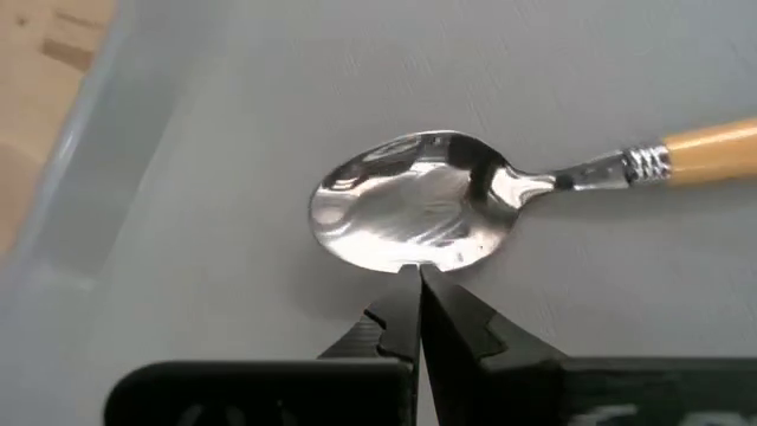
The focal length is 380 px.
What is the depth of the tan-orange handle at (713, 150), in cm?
11.0
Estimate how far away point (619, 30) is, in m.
0.12
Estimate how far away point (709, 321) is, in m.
0.11
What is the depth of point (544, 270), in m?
0.12
